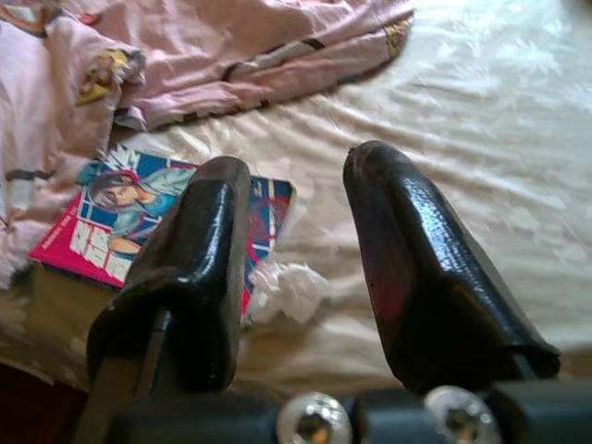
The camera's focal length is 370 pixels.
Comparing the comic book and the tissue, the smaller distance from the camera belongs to the tissue.
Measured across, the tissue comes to 6.3 cm.
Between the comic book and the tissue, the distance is 16.5 cm.
